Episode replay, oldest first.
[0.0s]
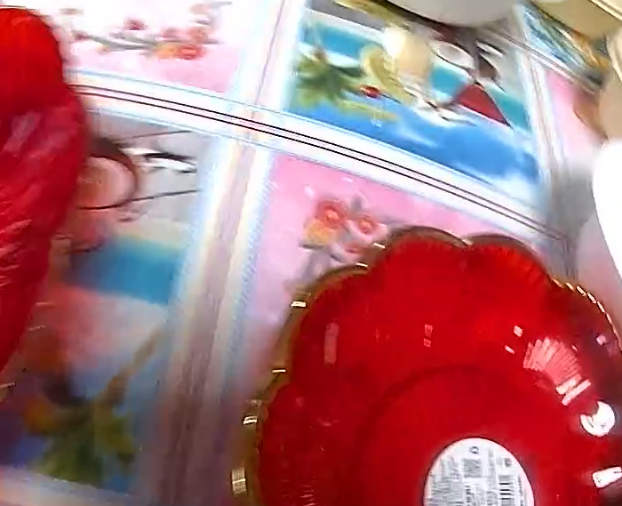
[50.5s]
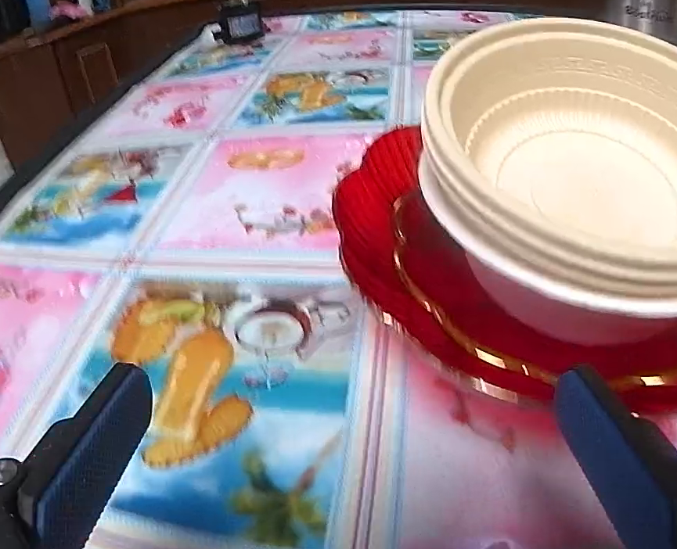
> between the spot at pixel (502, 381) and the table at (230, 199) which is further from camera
the table at (230, 199)
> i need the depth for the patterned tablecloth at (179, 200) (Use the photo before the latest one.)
17.8 cm
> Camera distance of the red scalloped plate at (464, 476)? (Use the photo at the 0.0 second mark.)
15.6 cm
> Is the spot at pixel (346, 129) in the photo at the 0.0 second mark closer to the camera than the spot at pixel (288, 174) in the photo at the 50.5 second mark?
yes
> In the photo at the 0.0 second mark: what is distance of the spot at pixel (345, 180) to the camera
20.5 cm
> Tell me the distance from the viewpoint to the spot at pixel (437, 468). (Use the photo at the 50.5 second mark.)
15.5 cm
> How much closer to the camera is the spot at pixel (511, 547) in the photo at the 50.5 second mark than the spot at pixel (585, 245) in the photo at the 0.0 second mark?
7.5 cm
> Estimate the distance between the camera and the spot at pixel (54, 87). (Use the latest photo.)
126.3 cm
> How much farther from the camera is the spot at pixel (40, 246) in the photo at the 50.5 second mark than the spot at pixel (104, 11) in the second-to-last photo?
5.8 cm
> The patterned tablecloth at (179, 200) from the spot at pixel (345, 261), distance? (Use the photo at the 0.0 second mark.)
5.9 cm
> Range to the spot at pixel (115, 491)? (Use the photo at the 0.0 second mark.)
12.5 cm
